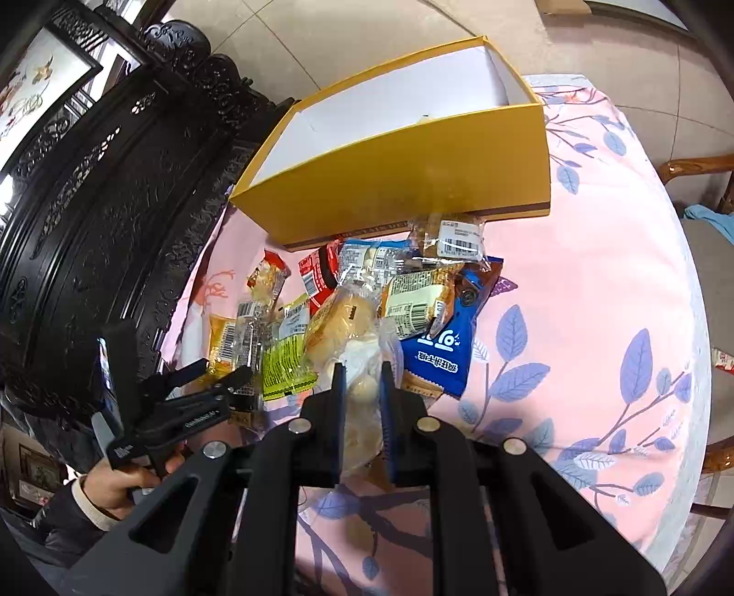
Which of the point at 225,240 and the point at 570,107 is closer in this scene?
the point at 570,107

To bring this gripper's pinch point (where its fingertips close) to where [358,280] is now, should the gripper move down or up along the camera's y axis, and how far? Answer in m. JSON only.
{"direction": "up", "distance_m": 0.054}

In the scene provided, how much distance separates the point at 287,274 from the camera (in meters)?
0.364

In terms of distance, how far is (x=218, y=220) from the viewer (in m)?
0.481

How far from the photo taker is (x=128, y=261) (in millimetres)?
363

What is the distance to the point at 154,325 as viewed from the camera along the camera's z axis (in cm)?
38.2

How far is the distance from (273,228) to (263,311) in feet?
0.340

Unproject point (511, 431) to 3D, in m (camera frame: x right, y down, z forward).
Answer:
(0.106, 0.094, 0.167)

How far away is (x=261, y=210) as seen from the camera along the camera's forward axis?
0.297m

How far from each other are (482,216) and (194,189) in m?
0.530

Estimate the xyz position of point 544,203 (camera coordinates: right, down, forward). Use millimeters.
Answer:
(162, -87, 207)

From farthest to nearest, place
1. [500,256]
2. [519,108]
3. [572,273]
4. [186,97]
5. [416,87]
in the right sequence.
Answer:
[186,97] > [416,87] > [500,256] > [572,273] > [519,108]

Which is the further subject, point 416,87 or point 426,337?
point 416,87

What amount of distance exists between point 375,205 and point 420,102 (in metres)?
0.227

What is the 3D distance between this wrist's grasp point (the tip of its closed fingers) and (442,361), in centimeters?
8.5

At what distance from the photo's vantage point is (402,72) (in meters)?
0.294

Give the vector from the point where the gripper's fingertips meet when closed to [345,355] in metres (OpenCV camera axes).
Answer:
(-0.010, -0.009, 0.010)

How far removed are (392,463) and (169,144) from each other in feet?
2.077

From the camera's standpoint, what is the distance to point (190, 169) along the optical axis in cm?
45.5

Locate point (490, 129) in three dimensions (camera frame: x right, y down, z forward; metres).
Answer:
(0.087, -0.119, 0.156)

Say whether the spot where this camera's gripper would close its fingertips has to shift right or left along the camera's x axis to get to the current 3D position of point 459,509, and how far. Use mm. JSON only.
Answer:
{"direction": "right", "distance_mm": 19}

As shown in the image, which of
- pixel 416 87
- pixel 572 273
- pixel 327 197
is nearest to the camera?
pixel 572 273

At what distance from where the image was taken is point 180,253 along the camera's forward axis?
43.1 cm

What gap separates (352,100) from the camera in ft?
1.156

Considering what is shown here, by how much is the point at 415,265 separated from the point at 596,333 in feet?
0.519

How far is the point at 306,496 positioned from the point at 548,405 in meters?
0.225

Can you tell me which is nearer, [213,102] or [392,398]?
[392,398]
